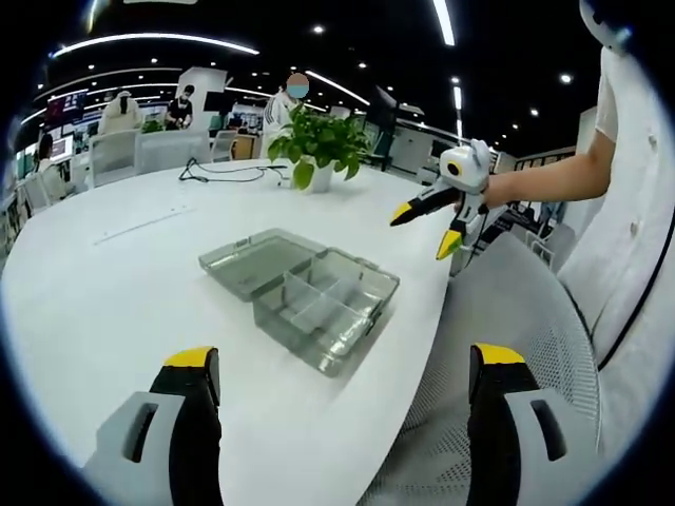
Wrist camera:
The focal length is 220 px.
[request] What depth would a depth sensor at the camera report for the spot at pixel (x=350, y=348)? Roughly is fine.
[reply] 18cm
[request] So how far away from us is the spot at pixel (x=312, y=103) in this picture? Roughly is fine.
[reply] 474cm
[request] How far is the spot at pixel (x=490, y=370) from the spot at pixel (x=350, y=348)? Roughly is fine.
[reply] 13cm
